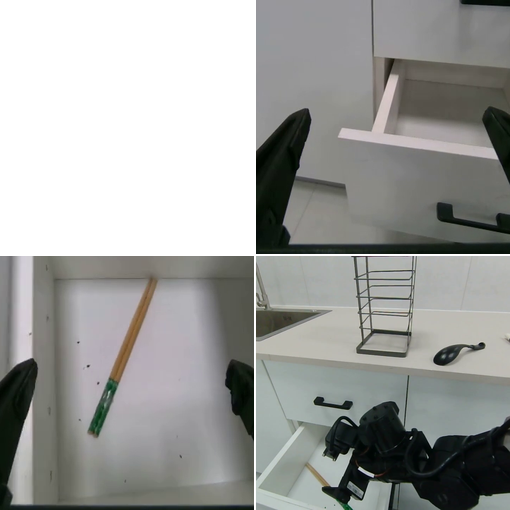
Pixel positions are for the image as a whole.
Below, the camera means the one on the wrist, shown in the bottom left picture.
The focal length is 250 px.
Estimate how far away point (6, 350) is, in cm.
17.0
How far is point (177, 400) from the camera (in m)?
0.31
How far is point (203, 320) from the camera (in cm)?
33.5
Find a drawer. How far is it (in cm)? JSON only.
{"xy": [216, 388], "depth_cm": 31.6}
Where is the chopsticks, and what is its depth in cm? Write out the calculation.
Location: (128, 351)
Opposite edges: (92, 434), (154, 278)
Apparent size = √((154 - 92)² + (434 - 278)²) = 168 px
Real size ≈ 22.5 cm
Depth = focal length · real size / apparent size = 250 · 22.5 / 168 = 33.5 cm
